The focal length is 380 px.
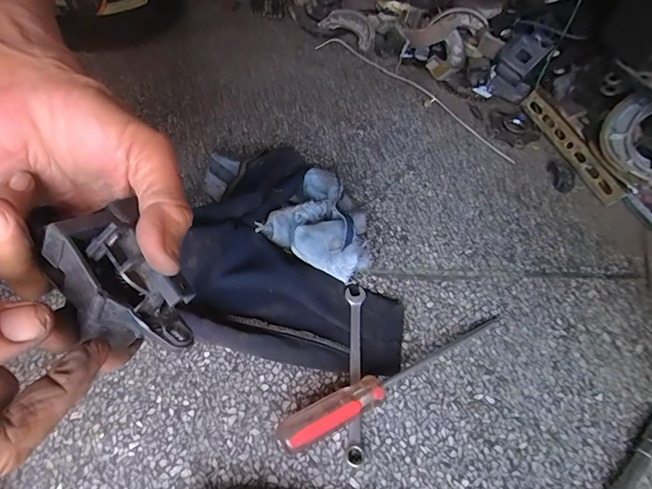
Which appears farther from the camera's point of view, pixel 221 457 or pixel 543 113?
pixel 543 113

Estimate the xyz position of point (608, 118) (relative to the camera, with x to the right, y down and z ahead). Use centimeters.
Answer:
(38.4, -17.3, 56.6)

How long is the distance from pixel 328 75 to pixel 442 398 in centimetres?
47.0

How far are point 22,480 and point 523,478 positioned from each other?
395mm

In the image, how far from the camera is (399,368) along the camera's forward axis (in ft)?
1.17

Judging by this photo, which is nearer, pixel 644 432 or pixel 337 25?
pixel 644 432

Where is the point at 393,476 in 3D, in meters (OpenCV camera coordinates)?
(0.053, 0.187, 0.314)

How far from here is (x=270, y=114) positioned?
20.63 inches

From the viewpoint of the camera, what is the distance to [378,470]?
1.033 feet

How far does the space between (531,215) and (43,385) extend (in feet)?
1.63

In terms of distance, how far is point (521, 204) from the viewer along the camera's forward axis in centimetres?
48.9

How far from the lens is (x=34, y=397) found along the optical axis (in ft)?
0.40

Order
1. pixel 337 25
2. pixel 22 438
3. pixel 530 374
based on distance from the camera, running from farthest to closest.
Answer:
pixel 337 25
pixel 530 374
pixel 22 438

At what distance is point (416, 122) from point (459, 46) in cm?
17.7

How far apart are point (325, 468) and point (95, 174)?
0.28 m

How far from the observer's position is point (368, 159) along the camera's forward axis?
1.630 feet

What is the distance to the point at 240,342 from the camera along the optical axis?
13.38 inches

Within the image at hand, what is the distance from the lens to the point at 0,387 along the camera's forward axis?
0.12 meters

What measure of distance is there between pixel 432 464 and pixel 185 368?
0.733 ft

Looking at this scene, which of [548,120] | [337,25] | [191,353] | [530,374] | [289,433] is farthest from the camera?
[337,25]

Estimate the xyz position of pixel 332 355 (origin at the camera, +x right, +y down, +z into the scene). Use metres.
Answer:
(0.004, 0.102, 0.354)

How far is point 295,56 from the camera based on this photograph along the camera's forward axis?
0.60 m

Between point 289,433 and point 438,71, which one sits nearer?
point 289,433
